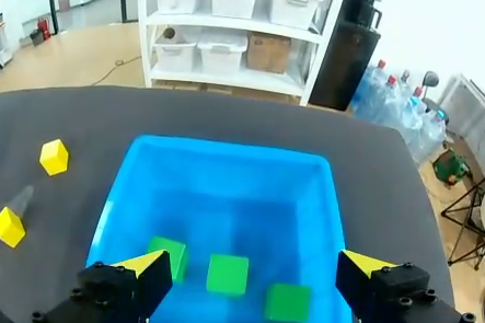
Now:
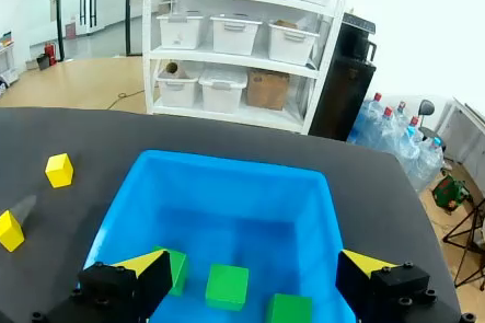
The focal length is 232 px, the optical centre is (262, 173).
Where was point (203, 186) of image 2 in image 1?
[200, 171]
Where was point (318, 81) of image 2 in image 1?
[320, 46]
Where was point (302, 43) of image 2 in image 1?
[305, 7]
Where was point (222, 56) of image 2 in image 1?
[222, 20]
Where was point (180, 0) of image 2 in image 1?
out of view
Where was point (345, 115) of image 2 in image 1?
[347, 81]
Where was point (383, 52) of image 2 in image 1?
[389, 20]
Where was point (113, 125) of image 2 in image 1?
[107, 102]
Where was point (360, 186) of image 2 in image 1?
[363, 165]
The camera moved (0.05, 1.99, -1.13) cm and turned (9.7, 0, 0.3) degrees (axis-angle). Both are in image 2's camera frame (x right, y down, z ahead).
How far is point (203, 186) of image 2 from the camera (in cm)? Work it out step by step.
Same point in image 1: (200, 171)
Lens distortion: small
Without the rotation = (200, 171) rotated by (-9.7, 0, -0.3) degrees = (199, 211)
Parallax in y = 211 - 186 = 25 px
Pixels from centre = 211 - 173 = 38 px
Depth = (focal length · move down - pixels from centre · move ahead) / parallax = (232 · 1.99 - 38 · (-1.13)) / 25 = (461.68 - (-42.94)) / 25 = 504.62 / 25 = 20.2 cm
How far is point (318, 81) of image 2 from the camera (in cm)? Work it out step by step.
Same point in image 1: (320, 46)
Lens distortion: too large to triangulate
Estimated depth ≈ 131.8 cm
